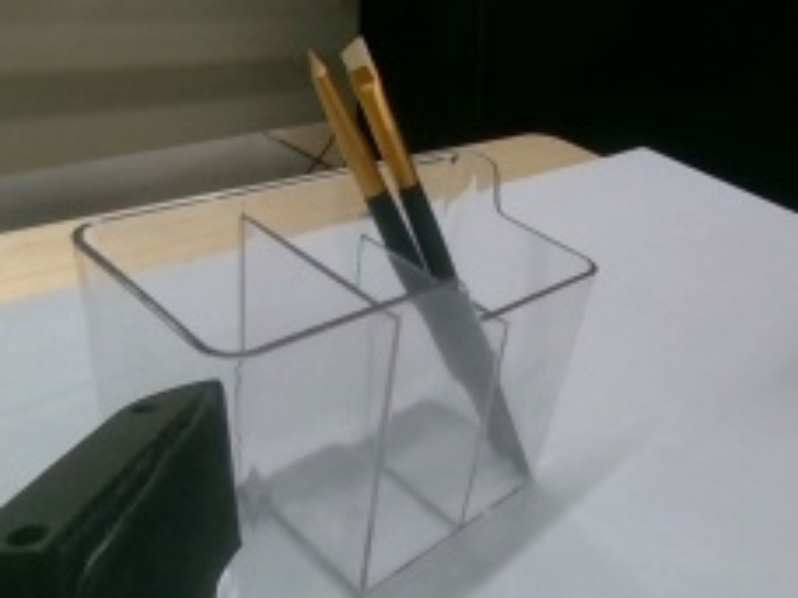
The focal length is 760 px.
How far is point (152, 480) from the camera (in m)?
0.07
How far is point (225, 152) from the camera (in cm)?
191.2
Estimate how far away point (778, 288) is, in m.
0.44
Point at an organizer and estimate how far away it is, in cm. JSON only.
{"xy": [390, 372], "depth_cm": 17.1}
